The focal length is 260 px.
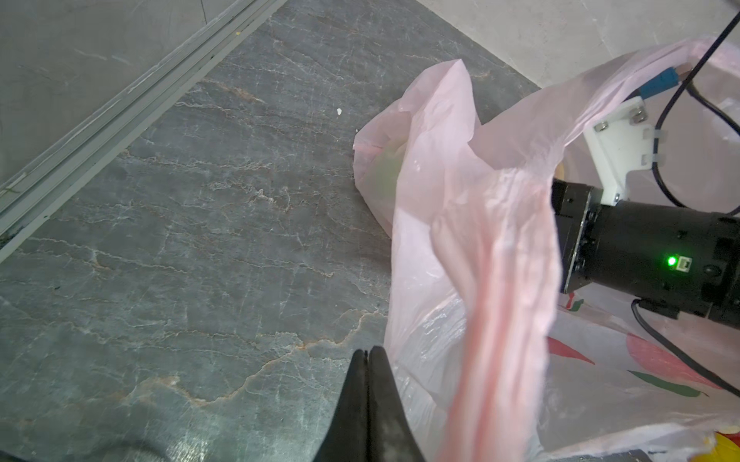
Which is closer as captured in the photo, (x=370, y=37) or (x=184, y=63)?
(x=184, y=63)

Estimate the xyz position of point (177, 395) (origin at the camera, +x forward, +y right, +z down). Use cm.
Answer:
(20.0, -14.8, 12.7)

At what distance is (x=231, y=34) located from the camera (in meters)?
0.347

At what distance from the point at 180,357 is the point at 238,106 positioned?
247 mm

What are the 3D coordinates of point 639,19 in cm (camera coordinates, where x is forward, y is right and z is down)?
(42.9, 44.9, -31.2)

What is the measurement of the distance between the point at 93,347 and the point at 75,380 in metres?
0.020

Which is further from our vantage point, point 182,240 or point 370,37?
point 370,37

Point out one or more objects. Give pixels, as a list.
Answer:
- bag handle [492, 320]

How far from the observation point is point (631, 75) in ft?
0.481

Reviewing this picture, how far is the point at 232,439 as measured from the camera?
20.0cm

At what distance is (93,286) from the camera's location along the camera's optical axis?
0.677 feet

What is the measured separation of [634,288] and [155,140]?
405 mm

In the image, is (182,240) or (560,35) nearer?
(182,240)

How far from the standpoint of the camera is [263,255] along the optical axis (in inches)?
9.99

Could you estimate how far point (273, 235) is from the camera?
0.264 m

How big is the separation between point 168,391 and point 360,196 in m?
0.237

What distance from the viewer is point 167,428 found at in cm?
19.2

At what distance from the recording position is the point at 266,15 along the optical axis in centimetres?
36.7
